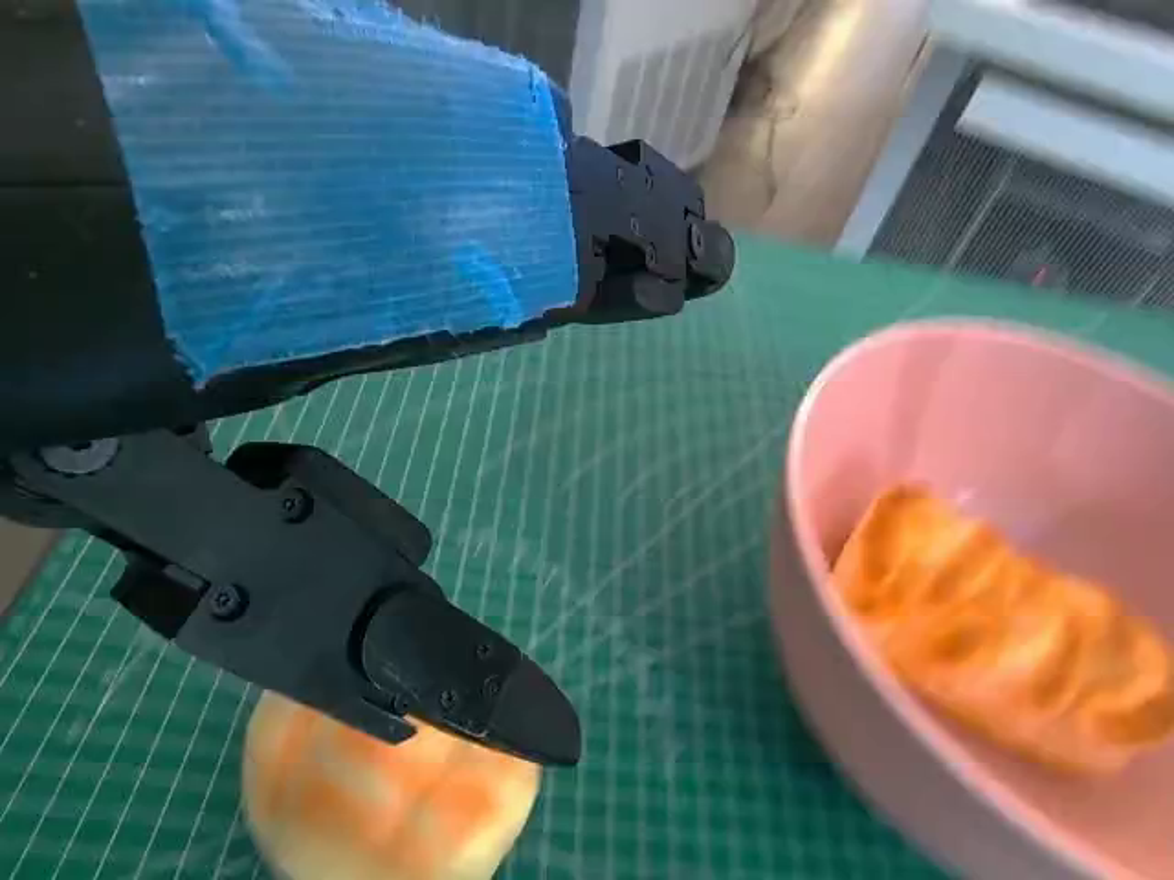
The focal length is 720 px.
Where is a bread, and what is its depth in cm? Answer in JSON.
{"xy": [343, 805], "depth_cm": 16.6}
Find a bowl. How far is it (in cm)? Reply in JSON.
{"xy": [1033, 429], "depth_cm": 27.7}
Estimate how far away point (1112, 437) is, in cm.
26.8
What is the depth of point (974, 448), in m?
0.284
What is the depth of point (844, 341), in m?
0.403
